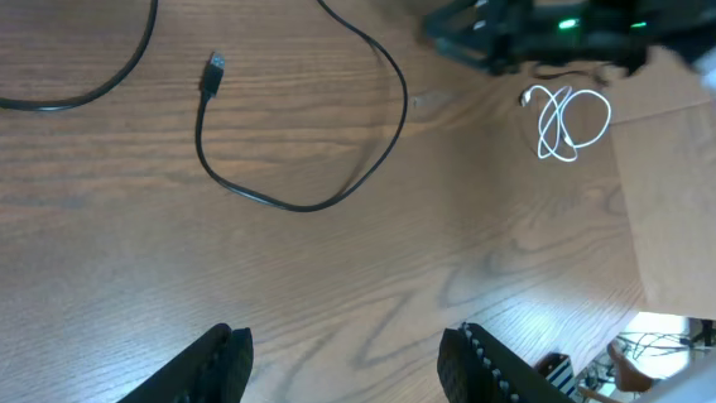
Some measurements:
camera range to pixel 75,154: 31.1 cm.
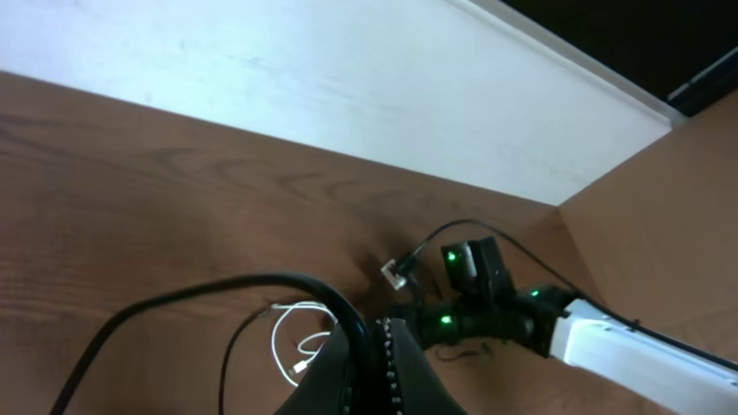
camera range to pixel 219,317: 49.3 cm.
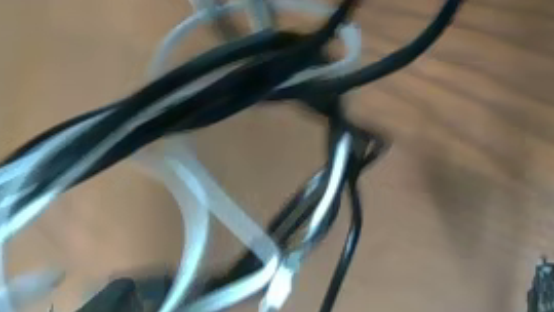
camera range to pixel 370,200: 34.0 cm.
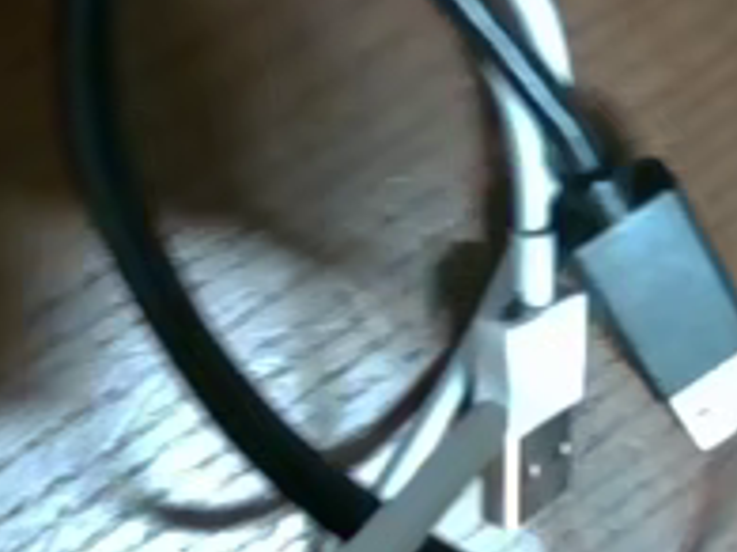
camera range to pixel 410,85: 12.7 cm.
